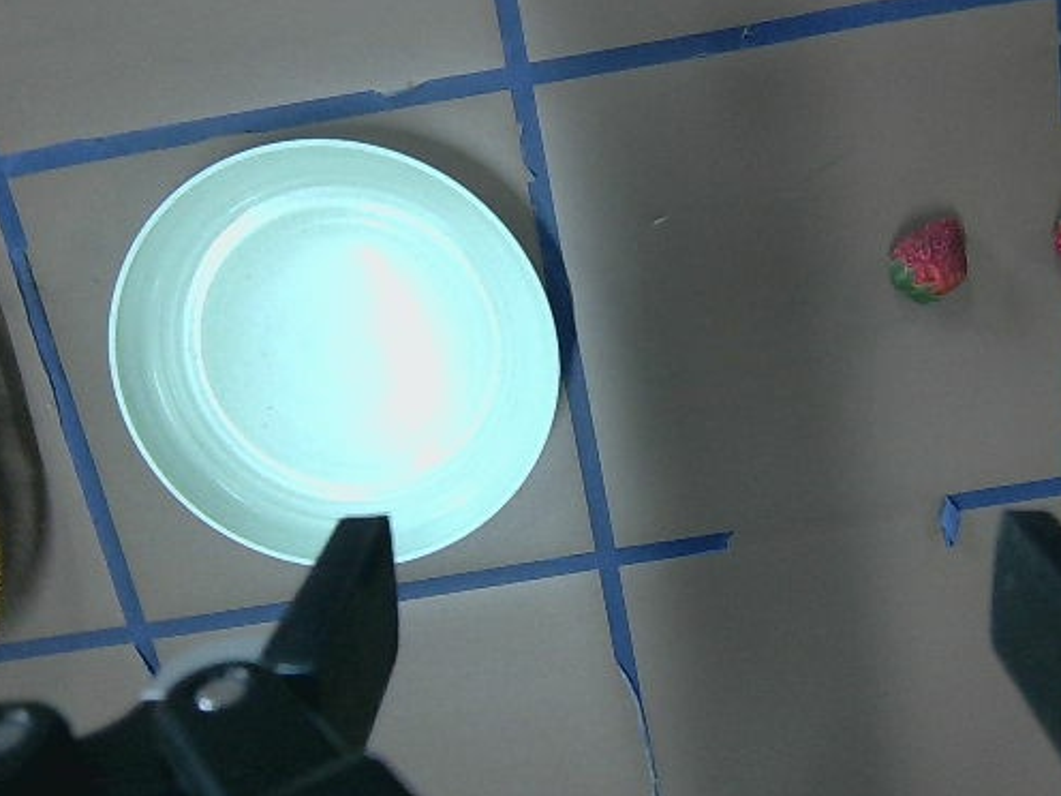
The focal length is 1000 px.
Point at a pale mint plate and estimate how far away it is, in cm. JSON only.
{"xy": [334, 332], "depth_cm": 45.7}
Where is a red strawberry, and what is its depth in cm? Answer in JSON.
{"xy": [929, 264], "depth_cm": 43.0}
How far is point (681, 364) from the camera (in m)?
0.469
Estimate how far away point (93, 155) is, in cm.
43.9
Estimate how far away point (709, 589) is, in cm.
50.0
